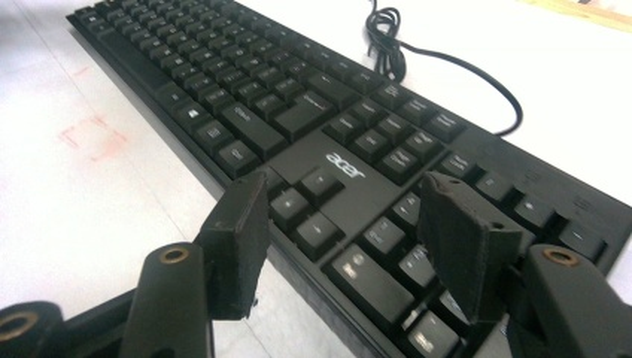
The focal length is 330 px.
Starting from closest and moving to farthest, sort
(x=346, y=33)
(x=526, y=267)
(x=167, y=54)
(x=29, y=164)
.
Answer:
(x=526, y=267), (x=29, y=164), (x=167, y=54), (x=346, y=33)

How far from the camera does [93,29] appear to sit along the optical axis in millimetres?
277

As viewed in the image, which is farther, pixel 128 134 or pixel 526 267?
pixel 128 134

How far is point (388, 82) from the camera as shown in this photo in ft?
0.686

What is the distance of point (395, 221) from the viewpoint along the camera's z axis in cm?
14.6

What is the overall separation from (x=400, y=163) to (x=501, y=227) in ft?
0.306

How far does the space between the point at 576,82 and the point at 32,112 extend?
40.3 centimetres

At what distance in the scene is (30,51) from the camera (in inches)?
11.41

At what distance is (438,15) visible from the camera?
317 millimetres

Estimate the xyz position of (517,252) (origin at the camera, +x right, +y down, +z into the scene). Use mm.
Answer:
(44, 16, 71)

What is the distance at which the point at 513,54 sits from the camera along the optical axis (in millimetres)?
270

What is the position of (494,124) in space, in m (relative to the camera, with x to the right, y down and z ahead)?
(0.118, -0.035, 0.213)

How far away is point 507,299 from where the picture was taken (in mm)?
70

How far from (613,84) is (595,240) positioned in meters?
0.179

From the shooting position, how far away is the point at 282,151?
0.579 feet

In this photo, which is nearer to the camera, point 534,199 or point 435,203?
point 435,203

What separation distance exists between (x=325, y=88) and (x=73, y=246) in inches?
6.36
